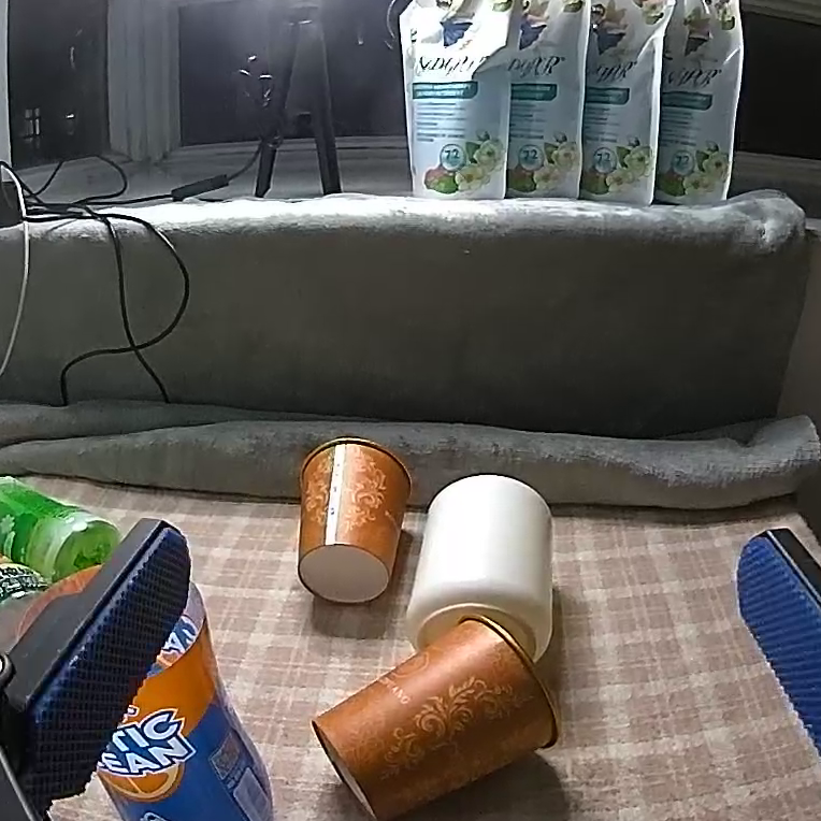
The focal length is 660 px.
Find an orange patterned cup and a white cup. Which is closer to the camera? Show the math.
Orange patterned cup: pixel (350, 528), depth ≈ 34.5 cm
White cup: pixel (481, 560), depth ≈ 29.9 cm
Comparison: 29.9 < 34.5
Answer: white cup
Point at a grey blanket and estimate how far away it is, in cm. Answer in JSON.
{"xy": [347, 306], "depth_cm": 46.0}
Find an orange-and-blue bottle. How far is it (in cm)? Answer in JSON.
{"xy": [182, 749], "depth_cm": 16.8}
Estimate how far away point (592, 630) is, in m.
0.34
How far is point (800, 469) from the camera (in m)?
0.41
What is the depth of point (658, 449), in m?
0.44
